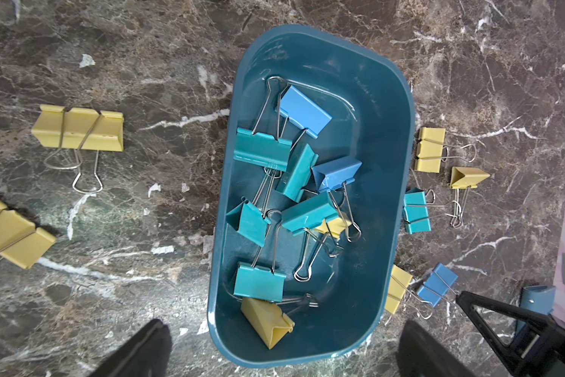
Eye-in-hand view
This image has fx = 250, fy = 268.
Tell me the distance from the viewpoint to the teal clip at (304,158). Use metres. Answer: about 0.241 m
Tell me the distance from the viewpoint to the yellow clip at (271,323). Use metres. Answer: about 0.215 m
Tell me the distance from the viewpoint to the dark teal storage box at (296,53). Use metres. Answer: about 0.205 m
To line the hand up with the teal clip at (304,158), how far left or right, and how far up or down in metres? Answer: right by 0.021 m; up by 0.003 m
